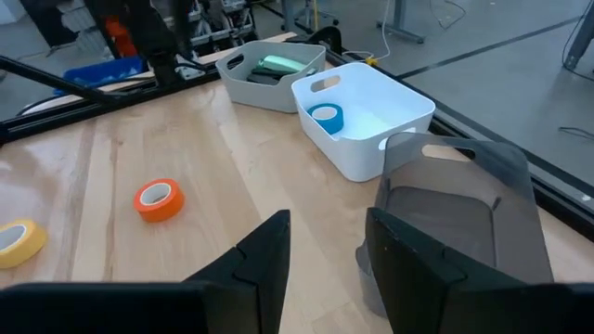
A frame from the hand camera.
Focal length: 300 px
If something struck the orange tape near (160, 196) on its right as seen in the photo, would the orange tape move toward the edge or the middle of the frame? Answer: The edge
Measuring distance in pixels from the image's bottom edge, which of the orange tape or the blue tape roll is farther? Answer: The blue tape roll
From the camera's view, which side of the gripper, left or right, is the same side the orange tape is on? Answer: Left
